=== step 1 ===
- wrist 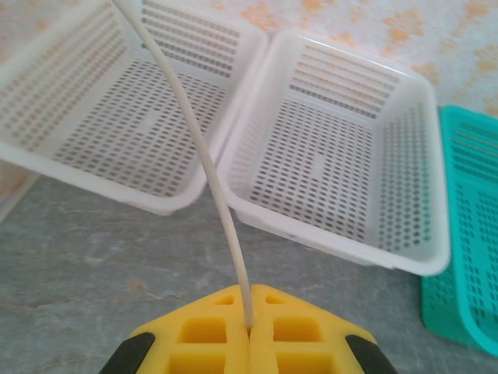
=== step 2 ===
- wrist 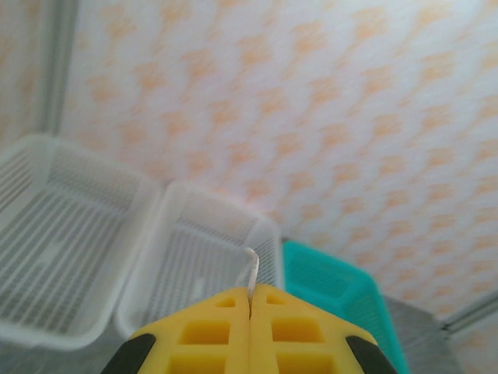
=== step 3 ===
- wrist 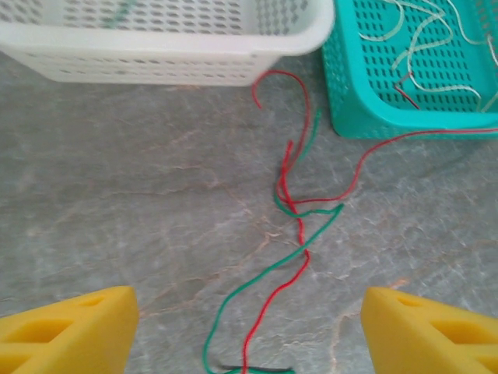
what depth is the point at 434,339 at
0.062 m
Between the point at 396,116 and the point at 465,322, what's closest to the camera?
The point at 465,322
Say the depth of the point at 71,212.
0.250 m
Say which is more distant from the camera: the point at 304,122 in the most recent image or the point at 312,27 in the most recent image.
The point at 304,122 in the most recent image
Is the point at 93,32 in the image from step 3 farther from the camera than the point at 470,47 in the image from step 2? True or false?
False
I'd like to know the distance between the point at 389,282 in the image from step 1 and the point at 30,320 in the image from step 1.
0.425 m
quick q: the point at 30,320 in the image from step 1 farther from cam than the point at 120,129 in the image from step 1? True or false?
False
